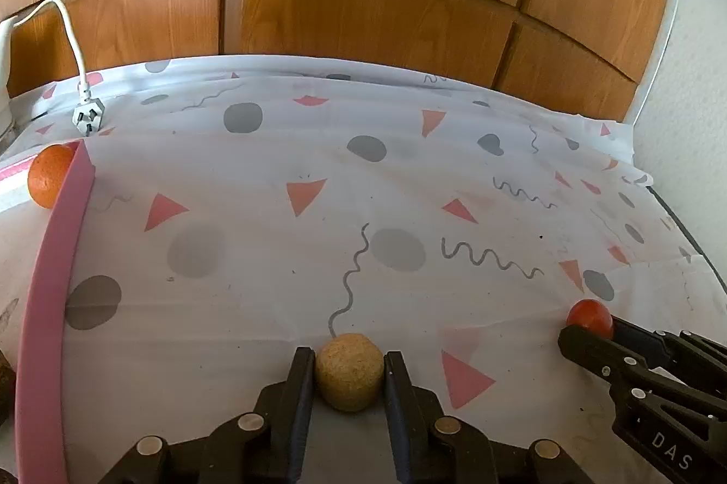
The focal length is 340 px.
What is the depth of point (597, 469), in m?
0.099
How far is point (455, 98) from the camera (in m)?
0.368
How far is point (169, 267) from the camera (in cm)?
13.8
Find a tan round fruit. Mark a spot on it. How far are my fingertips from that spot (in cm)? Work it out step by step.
Where the fingertips would meet: pixel (344, 358), depth ≈ 13.1 cm
Tan round fruit: pixel (349, 368), depth ≈ 10.6 cm
Ahead = object depth - fingertip depth = 10.6 - 13.1 = -2.5 cm
Right of the fingertips ≈ 0.2 cm
Down from the fingertips ≈ -0.3 cm
Total distance = √(ahead² + right² + down²) = √((-2.5)² + 0.2² + (-0.3)²) = 2.5 cm
